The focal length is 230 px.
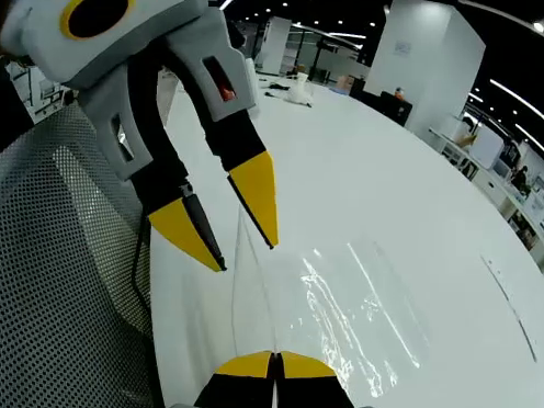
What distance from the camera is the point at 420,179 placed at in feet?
1.801

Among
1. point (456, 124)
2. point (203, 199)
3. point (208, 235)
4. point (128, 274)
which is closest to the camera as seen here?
point (208, 235)

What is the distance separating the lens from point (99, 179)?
0.633 ft

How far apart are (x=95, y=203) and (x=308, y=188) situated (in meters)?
0.293

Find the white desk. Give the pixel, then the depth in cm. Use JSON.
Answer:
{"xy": [437, 211], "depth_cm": 42.9}

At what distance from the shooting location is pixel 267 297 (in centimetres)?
20.0

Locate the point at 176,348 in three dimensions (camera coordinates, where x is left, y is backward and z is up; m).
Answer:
(0.077, -0.145, -0.111)

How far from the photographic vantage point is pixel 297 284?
21.8cm

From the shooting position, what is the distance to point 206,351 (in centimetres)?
14.9

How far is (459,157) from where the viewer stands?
2358 millimetres

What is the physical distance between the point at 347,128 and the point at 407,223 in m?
0.456

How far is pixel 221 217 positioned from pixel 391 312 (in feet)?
0.736

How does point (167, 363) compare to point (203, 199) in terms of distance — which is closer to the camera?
point (167, 363)

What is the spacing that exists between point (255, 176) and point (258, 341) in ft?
0.449

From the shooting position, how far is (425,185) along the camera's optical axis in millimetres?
521

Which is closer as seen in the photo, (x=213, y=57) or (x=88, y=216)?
(x=213, y=57)

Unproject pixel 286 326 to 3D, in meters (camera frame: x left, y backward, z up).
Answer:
(-0.013, -0.181, -0.106)

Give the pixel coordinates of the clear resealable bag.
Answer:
(343, 298)

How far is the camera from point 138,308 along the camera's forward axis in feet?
0.597
